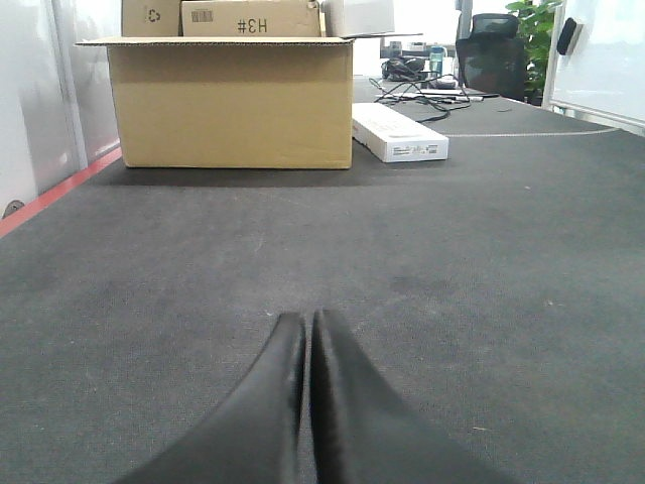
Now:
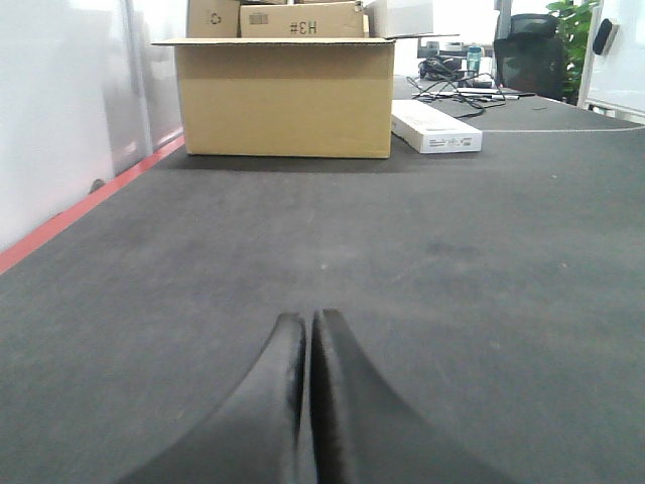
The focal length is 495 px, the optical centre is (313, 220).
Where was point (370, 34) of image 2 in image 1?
[327, 34]
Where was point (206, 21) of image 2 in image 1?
[143, 18]
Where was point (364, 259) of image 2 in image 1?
[318, 301]
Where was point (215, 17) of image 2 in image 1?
[153, 14]
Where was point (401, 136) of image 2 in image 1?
[363, 143]
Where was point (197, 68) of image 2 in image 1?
[132, 70]
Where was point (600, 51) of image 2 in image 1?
[564, 51]
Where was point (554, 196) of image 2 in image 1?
[529, 212]
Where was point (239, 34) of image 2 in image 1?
[181, 33]
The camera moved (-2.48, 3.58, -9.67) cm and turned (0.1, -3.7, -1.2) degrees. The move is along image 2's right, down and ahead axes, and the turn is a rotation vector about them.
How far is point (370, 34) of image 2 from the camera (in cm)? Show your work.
In image 1: (327, 34)
Lens distortion: small
Corrected for the turn = (327, 34) rotated by (-0.1, 3.7, 1.2) degrees = (363, 35)
Disparity in x = 363 − 370 = -7 px, too small to triangulate
Depth by eye ≈ 103.7 cm
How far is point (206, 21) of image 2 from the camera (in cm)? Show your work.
In image 1: (143, 18)
Lens distortion: small
Corrected for the turn = (143, 18) rotated by (-0.1, 3.7, 1.2) degrees = (182, 20)
Disparity in x = 182 − 206 = -24 px
Pixels from centre = 182 − 313 = -131 px
Depth = (focal length × move right − pixels from centre × move ahead) / disparity = (495 × (-2.48) − (-131) × (-9.67)) / (-24) = (-1227.6 − 1266.77) / (-24) = -2494.37 / (-24) = 103.9 cm
